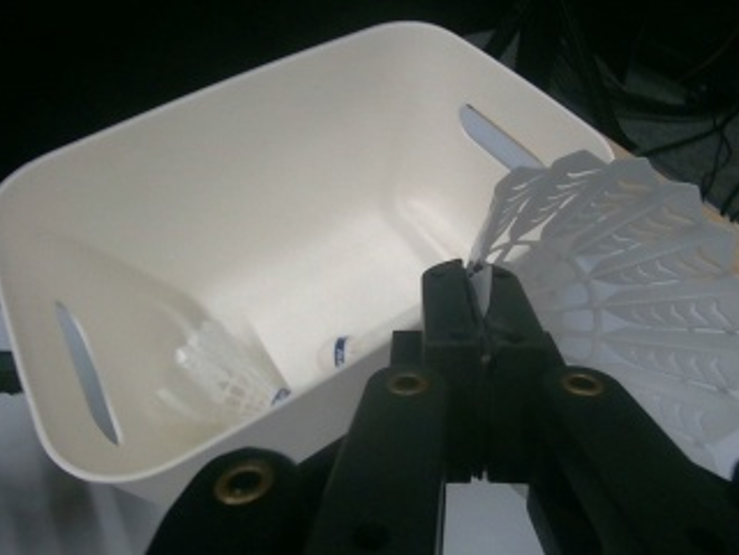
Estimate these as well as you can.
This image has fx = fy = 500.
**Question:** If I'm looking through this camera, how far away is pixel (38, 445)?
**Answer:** around 33.1 cm

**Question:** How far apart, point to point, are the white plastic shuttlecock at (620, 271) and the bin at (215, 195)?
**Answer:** around 25.1 cm

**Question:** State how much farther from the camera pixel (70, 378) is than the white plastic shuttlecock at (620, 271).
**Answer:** around 6.2 cm

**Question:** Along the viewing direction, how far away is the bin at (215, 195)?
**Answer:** around 32.6 cm

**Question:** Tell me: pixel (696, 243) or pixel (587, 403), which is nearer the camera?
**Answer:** pixel (587, 403)

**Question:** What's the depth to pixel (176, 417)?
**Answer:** around 28.2 cm

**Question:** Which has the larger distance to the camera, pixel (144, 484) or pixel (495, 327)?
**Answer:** pixel (144, 484)

